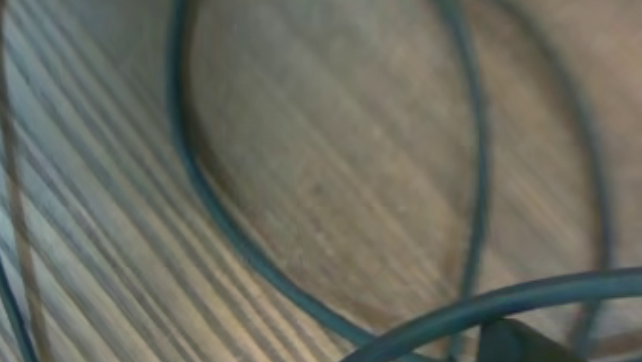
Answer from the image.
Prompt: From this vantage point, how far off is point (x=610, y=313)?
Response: ~16.8 cm

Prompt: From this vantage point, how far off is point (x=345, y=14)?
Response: ~16.5 cm

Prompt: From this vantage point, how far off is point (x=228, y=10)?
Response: ~16.6 cm

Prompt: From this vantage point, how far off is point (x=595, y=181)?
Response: ~16.6 cm

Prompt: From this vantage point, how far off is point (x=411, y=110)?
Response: ~16.6 cm

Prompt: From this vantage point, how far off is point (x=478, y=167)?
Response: ~16.7 cm

